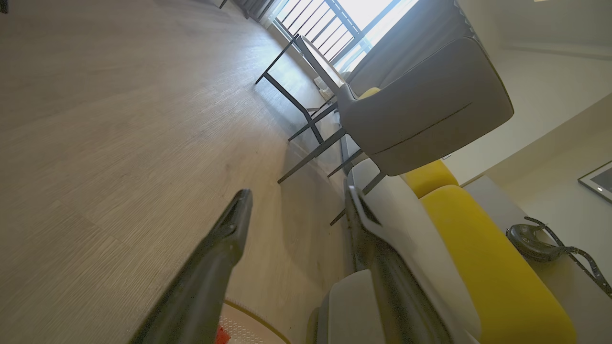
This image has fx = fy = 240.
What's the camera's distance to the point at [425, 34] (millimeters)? 3407 mm
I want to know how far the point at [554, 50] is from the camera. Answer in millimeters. 2723 mm
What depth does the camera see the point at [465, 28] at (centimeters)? 345.1 cm
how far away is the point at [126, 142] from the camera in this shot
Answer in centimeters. 69.1 cm
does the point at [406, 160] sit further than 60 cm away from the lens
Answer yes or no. yes
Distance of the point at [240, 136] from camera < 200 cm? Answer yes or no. yes
